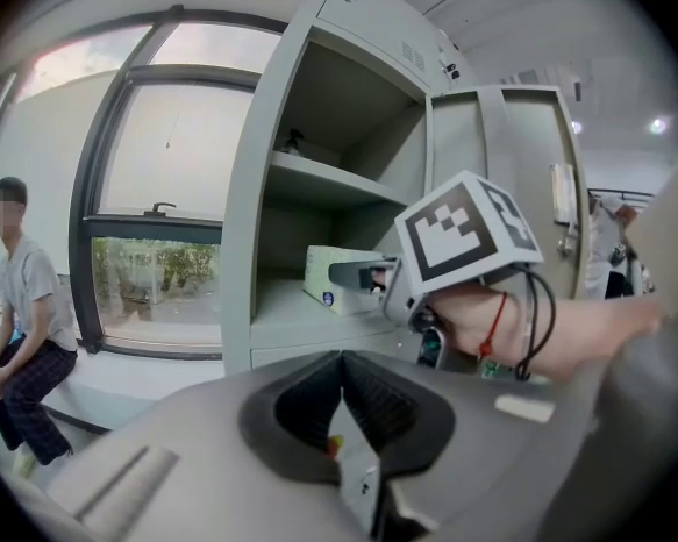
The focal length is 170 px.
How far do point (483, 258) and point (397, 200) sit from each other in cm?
24.7

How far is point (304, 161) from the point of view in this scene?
209mm

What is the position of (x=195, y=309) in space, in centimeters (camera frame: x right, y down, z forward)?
(-71.6, 20.2, 72.8)

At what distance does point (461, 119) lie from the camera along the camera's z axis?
0.207 meters

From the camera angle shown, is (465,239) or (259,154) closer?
(465,239)

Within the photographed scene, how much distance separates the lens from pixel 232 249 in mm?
146

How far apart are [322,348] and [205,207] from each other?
798 mm

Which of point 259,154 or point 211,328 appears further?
point 211,328

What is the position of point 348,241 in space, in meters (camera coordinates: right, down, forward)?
(0.027, -0.086, 0.501)

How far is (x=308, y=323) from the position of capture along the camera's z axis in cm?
19.9

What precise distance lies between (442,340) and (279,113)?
26.9 cm

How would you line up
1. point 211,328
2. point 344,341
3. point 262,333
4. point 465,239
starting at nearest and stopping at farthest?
point 465,239, point 262,333, point 344,341, point 211,328

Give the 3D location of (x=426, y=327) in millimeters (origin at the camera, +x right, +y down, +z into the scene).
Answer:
(75, 49, 139)

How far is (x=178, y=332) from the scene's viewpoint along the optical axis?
697mm

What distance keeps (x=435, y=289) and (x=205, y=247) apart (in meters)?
0.903

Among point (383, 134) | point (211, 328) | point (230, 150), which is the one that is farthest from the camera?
point (211, 328)

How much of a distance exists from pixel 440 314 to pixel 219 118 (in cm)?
107.8

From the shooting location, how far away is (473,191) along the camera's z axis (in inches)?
3.46

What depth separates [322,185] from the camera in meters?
0.265

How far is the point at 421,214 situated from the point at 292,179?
21.0 centimetres

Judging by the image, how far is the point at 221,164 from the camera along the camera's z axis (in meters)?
0.620

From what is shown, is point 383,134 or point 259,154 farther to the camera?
point 383,134

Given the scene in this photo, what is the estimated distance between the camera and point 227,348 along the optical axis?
15.7 centimetres
